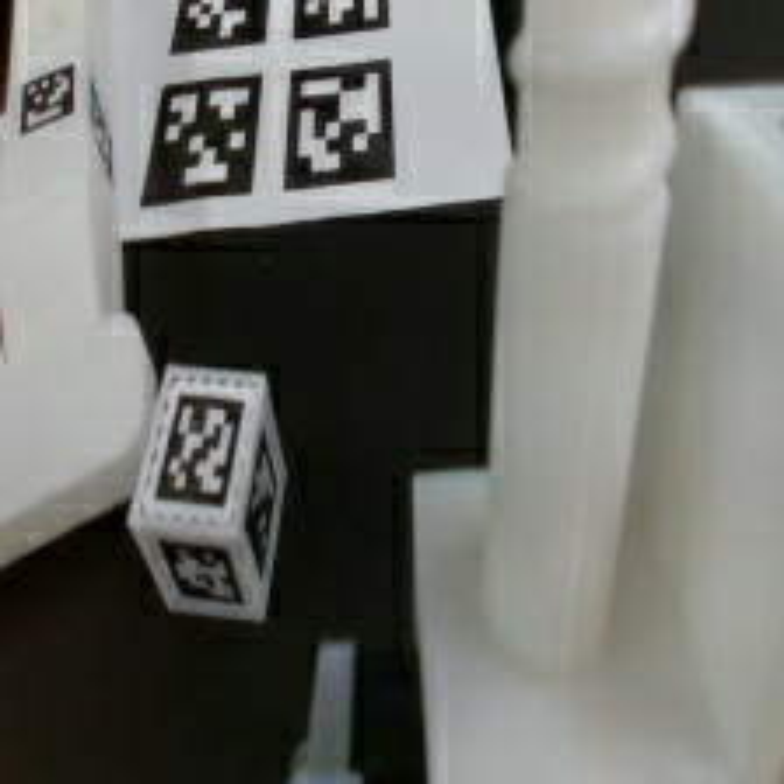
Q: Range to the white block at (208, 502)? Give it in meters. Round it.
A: 0.15 meters
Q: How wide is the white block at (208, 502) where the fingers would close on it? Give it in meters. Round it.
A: 0.04 meters
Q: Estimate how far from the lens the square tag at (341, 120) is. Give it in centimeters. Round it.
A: 25 centimeters
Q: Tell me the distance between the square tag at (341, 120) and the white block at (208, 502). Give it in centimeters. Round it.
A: 13 centimeters
